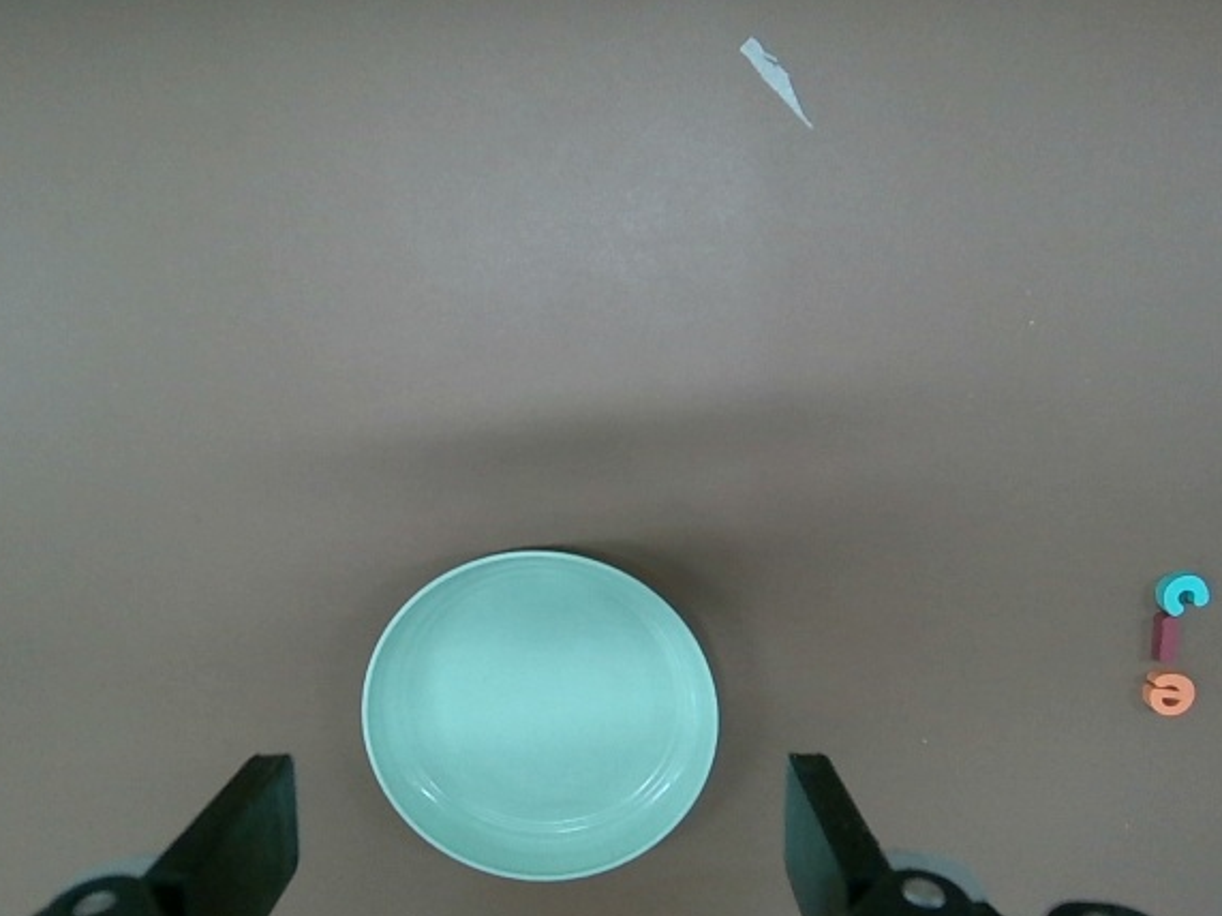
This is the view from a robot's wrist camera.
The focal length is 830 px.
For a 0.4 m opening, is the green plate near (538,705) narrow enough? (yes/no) yes
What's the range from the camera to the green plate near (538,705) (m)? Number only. 0.474
